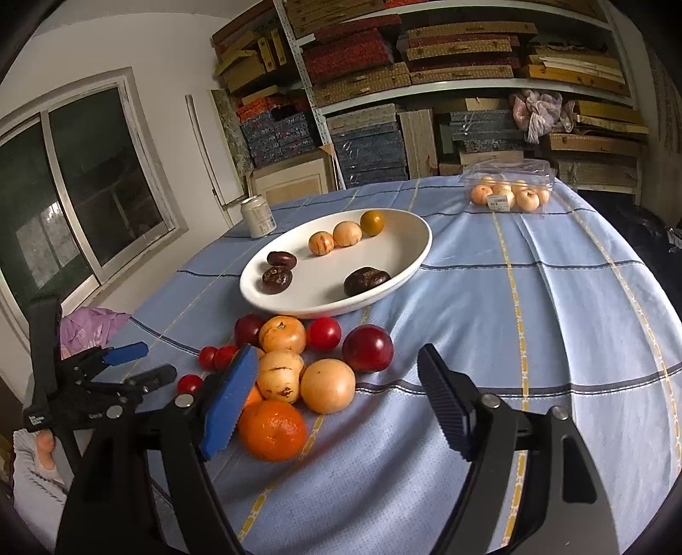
Taking depth into account, what's the distance between pixel (319, 97) and pixel (463, 84) (m)? -> approximately 0.764 m
does pixel (488, 235) sit further than 0.65 m away from the lens
Yes or no? -> no
Measured from the camera, is pixel (476, 76) farther than pixel (246, 174)? Yes or no? -> no
